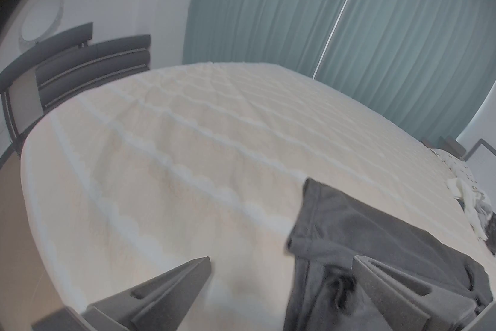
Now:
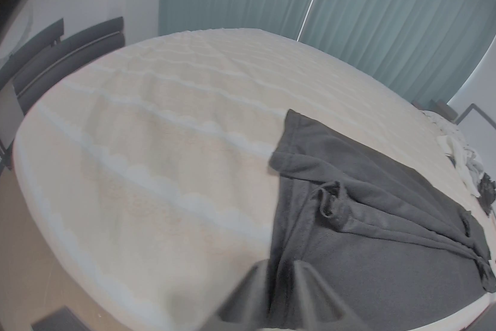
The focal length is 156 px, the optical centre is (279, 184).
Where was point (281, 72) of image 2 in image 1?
[300, 121]
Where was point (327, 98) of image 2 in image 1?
[343, 151]
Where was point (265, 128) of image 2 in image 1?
[283, 196]
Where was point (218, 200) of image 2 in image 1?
[233, 286]
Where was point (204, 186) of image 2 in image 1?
[220, 269]
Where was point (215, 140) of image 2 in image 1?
[232, 212]
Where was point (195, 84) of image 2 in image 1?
[213, 133]
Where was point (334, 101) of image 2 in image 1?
[351, 154]
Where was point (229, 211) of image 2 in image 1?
[244, 298]
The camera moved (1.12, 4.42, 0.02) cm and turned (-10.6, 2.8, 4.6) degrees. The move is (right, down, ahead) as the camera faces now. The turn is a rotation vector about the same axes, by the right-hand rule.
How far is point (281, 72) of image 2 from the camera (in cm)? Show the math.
In image 1: (300, 121)
Lens distortion: too large to triangulate
Estimated depth ≈ 29.1 cm
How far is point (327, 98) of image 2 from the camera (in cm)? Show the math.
In image 1: (343, 151)
Lens distortion: too large to triangulate
Estimated depth ≈ 27.8 cm
